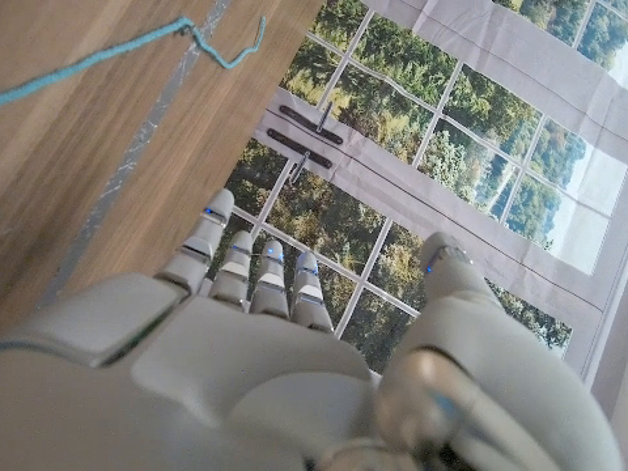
depth of the point at (x=440, y=51)
Measure in inches. Answer in JSON. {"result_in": 23.0}
Camera distance of the point at (x=232, y=166) (inches)? Answer in JSON. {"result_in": 19.3}
Find the distance between the point at (x=41, y=139) and the point at (x=373, y=34). Measure in inches. Answer in JSON. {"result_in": 22.9}
How far back from the lens is the point at (x=296, y=113) (inches)? Answer in JSON. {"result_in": 20.7}
what is distance of the point at (x=403, y=287) to the camera
Measure in inches. Answer in JSON. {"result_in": 20.2}
